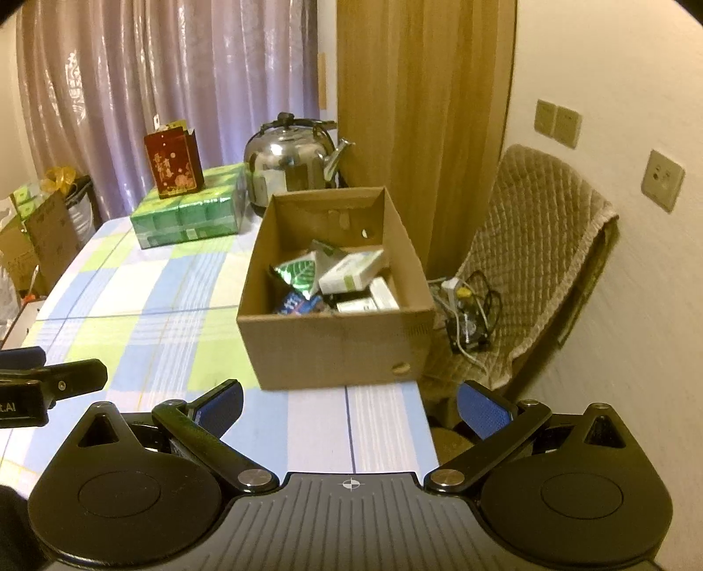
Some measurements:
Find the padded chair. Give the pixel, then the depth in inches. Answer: (537, 258), 27.0 inches
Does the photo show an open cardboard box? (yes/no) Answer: yes
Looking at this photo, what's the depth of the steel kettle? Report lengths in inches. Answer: about 27.1 inches
